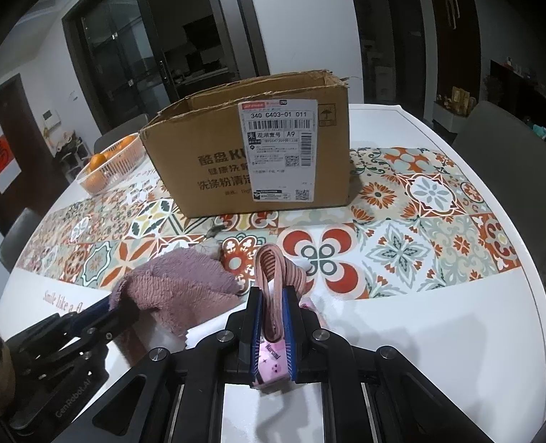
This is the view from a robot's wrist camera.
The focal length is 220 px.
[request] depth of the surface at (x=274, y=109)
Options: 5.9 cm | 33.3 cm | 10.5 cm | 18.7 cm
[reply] 18.7 cm
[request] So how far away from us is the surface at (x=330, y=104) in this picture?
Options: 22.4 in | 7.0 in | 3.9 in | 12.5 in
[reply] 7.0 in
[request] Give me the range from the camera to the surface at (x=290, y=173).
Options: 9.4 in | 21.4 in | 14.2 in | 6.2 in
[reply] 9.4 in
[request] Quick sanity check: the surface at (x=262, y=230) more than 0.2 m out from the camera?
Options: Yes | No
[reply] Yes
